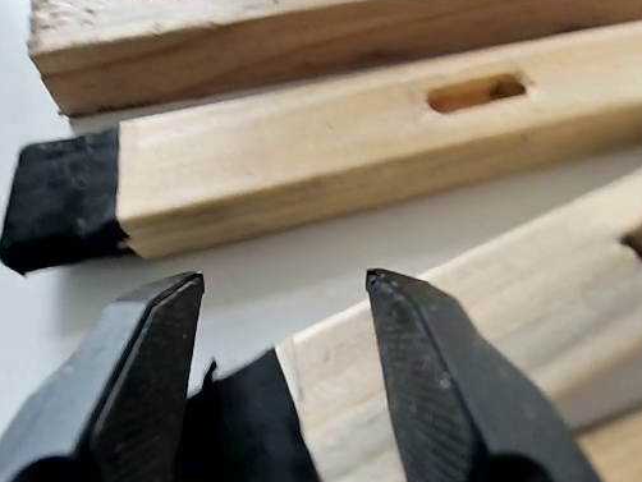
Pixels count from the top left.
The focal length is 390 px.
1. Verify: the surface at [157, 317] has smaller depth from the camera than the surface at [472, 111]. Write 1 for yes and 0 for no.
1
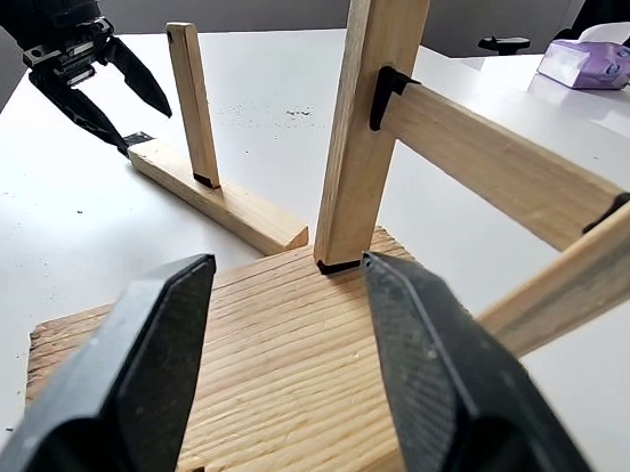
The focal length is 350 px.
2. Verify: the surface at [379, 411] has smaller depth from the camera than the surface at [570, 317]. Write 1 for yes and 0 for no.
0
